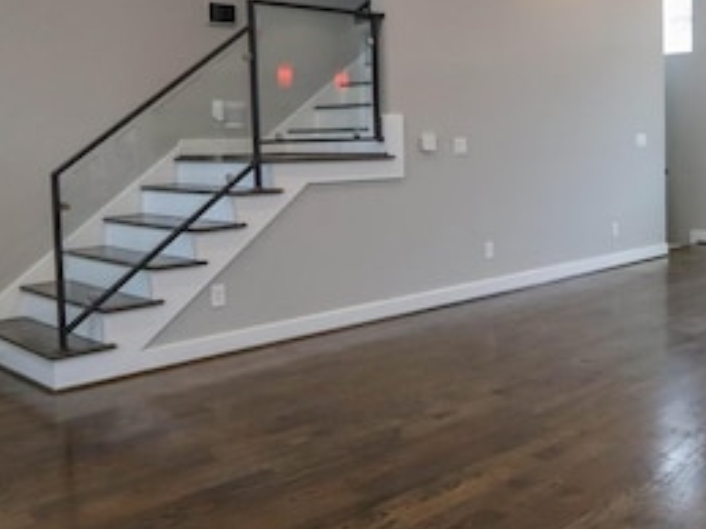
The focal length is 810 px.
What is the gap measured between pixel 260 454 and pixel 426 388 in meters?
0.93

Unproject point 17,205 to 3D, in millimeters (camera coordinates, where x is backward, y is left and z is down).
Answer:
(-5426, 1887, -384)

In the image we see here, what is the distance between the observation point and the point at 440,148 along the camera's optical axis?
5.76 meters

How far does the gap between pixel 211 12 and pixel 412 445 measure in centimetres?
380

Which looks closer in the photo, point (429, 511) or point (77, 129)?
point (429, 511)

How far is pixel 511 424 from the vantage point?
3386 mm

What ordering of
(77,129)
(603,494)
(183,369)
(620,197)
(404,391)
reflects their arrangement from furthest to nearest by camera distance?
(620,197) → (77,129) → (183,369) → (404,391) → (603,494)

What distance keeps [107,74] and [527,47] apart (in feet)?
9.68

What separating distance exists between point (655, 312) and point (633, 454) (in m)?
2.44

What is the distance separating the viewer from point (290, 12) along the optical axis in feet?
17.1

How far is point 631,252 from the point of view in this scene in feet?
23.5

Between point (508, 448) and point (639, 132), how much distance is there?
4.90m

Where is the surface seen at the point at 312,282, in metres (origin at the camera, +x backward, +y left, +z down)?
(-5.30, 0.21, 0.09)

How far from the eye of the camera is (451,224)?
591 centimetres

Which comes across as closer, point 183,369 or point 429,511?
point 429,511

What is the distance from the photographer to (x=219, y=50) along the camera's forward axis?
5.24 metres

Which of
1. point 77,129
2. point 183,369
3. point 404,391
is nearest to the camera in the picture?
point 404,391

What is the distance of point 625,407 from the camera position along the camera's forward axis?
342 centimetres

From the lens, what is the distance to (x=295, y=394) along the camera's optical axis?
4091 millimetres

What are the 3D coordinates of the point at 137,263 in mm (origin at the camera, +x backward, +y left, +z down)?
(-4849, 1098, -35)

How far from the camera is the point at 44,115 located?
5.43 meters

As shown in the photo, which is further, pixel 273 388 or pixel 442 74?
pixel 442 74

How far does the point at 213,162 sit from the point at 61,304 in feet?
3.75
